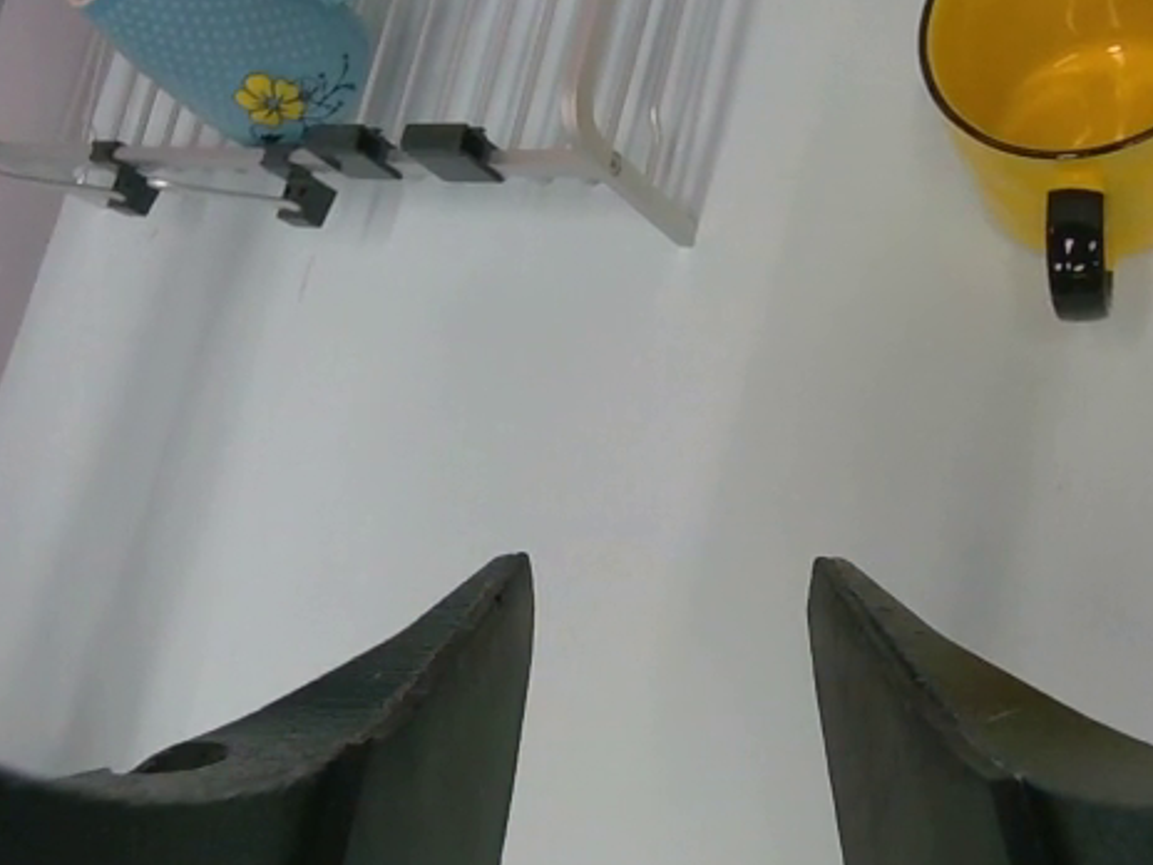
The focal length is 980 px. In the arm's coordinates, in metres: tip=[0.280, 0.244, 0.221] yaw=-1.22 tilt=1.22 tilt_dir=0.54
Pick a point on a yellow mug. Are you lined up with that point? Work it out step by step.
Yellow mug: at (1099, 8)
Going straight down, the gripper lands at: (959, 669)
Error right in the image ~ 0.071 m
Error up in the image ~ 0.200 m
Image right, in the arm's axes = (cos(yaw), sin(yaw)) = (cos(-1.22), sin(-1.22)) = (0.344, -0.939)
Image up, in the arm's axes = (-sin(yaw), cos(yaw)) = (0.939, 0.344)
Move = error right * image right + error up * image up = 0.071 * (0.344, -0.939) + 0.200 * (0.939, 0.344) = (0.212, 0.002) m
Goal = tip + move = (0.280, 0.244) + (0.212, 0.002) = (0.492, 0.246) m
Length of the move = sqrt(0.212**2 + 0.002**2) = 0.212 m
Lined up (within 0.02 m)? 0.212 >= 0.02, so no
